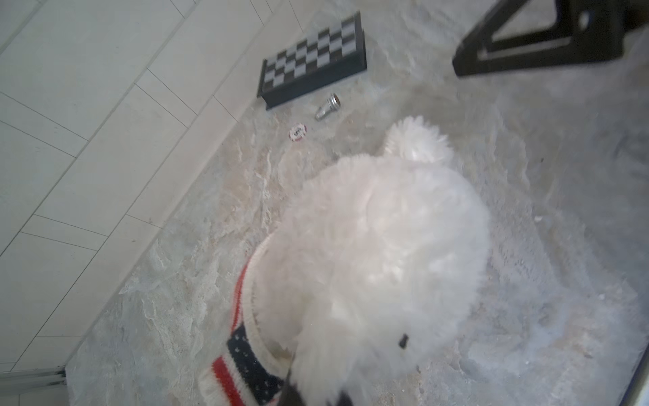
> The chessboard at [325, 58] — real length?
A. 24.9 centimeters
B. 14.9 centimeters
A. 24.9 centimeters
